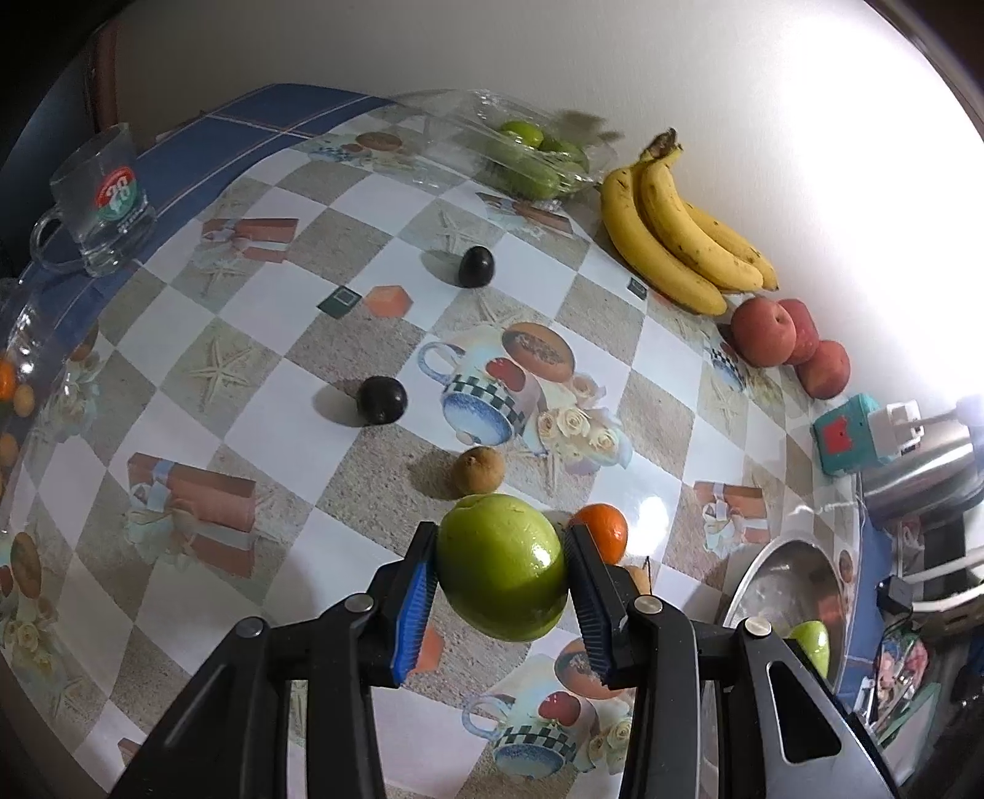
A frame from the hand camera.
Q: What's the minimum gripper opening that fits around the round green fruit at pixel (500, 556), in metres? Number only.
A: 0.035
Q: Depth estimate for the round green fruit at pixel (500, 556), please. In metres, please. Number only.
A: 0.094
